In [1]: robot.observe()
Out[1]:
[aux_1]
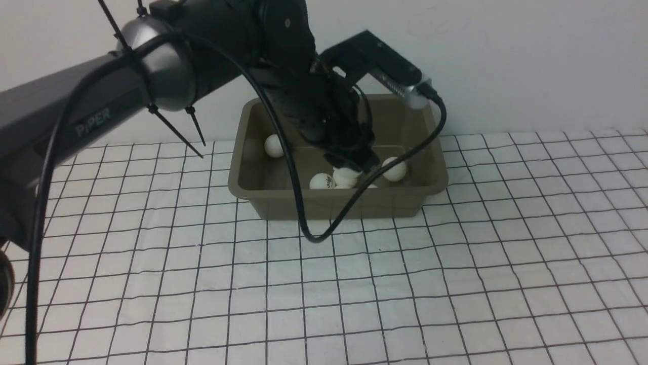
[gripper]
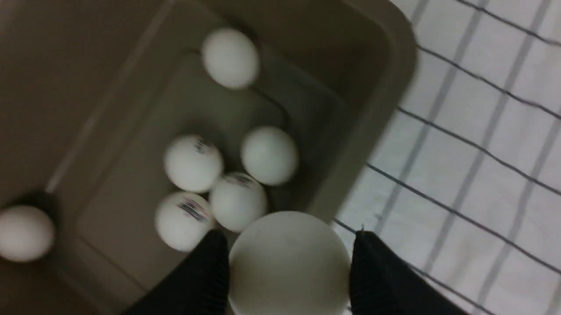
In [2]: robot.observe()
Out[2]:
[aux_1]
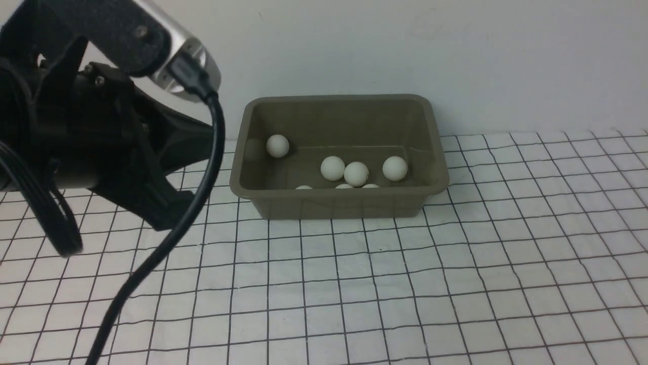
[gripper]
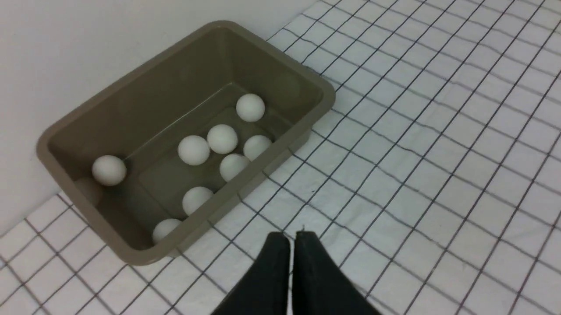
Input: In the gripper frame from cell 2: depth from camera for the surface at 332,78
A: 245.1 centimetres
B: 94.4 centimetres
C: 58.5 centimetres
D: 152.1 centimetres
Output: C
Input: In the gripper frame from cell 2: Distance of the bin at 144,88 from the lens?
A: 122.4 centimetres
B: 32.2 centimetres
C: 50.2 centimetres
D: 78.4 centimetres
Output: C
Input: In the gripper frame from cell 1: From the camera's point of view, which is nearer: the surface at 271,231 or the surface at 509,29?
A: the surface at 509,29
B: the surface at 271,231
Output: B
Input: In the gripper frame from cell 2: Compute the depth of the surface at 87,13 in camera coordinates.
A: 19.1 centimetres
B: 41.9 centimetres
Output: B
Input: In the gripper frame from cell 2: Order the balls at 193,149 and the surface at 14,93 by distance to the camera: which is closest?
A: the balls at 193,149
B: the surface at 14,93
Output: B
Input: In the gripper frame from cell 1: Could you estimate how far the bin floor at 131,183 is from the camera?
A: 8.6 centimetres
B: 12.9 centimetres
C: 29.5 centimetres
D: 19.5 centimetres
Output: C
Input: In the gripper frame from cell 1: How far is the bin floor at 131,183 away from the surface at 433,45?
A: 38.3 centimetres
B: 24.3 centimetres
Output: B
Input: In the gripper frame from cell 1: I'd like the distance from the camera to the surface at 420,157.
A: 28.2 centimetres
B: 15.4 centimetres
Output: A
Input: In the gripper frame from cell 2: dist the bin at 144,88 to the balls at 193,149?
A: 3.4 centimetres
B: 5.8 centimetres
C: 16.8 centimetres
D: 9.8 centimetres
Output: D
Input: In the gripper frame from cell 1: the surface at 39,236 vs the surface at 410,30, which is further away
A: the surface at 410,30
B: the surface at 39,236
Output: B
